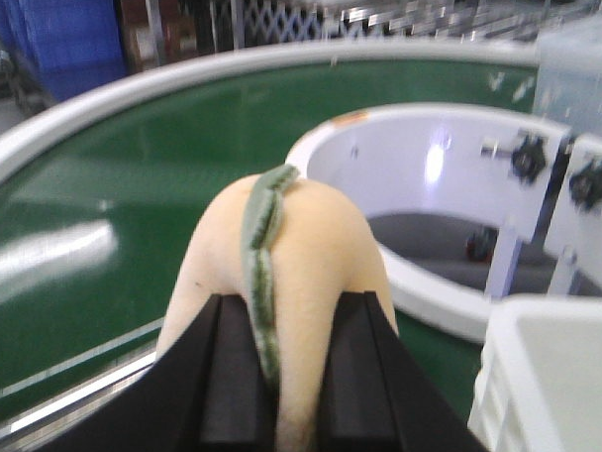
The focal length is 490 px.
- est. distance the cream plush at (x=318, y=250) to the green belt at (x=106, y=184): 816 millimeters
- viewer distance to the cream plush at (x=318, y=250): 112 millimeters
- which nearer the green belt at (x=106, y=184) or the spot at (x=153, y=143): the green belt at (x=106, y=184)
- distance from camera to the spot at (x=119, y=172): 884 millimeters
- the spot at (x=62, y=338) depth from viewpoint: 559 millimeters
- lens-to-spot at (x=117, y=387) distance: 511 millimeters
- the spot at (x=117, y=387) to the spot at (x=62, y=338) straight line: 101 millimeters
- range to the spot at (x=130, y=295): 616 millimeters
